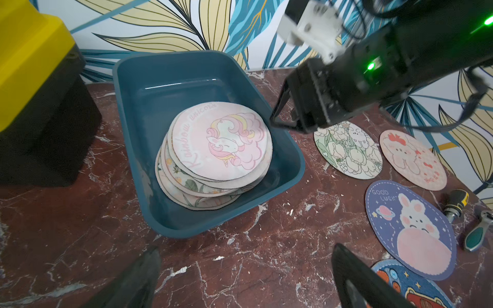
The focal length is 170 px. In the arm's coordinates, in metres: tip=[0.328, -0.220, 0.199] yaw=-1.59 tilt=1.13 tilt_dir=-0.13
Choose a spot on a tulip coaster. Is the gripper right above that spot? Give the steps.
Tulip coaster: pixel (346, 146)
Spot straight below the gripper: (215, 276)
Error right in the picture ≈ 0.300 m
Error up in the picture ≈ 0.256 m
Picture right, in the arm's axes = (cos(yaw), sin(yaw)) = (cos(-1.59), sin(-1.59)) = (-0.019, -1.000)
Picture up, in the arm's axes = (-sin(yaw), cos(yaw)) = (1.000, -0.019)
Move = error right × picture right + error up × picture up = 0.300 × (-0.019, -1.000) + 0.256 × (1.000, -0.019) = (0.250, -0.305) m
Goal = tip + move = (0.328, -0.220) + (0.250, -0.305) = (0.578, -0.525) m
Distance to move = √(0.250² + (-0.305)²) = 0.394 m
Lined up (within 0.02 m)? 0.394 ≥ 0.02, so no
